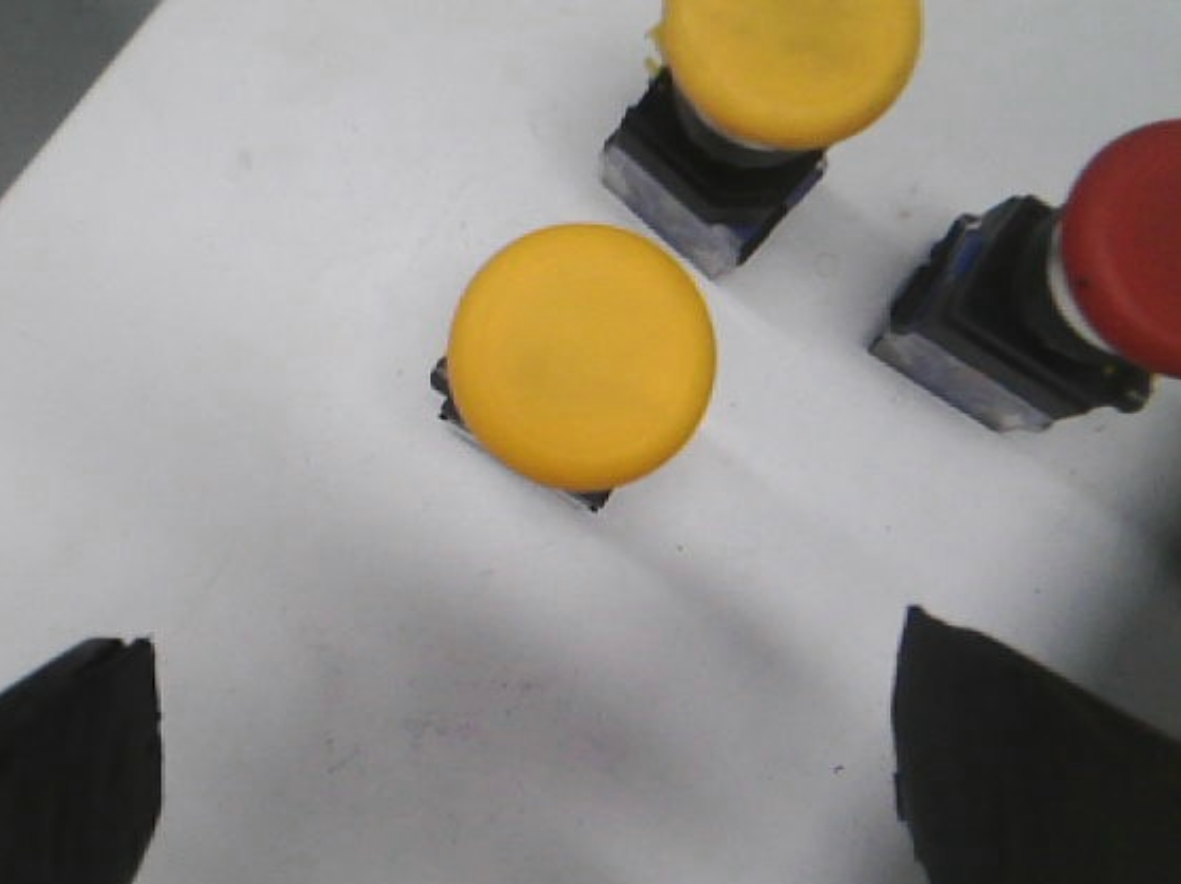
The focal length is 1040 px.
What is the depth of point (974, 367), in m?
0.20
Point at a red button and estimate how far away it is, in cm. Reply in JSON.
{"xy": [1133, 206], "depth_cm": 14.9}
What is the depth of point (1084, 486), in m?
0.22
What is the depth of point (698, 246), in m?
0.21
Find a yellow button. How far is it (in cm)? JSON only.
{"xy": [582, 350], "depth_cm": 14.5}
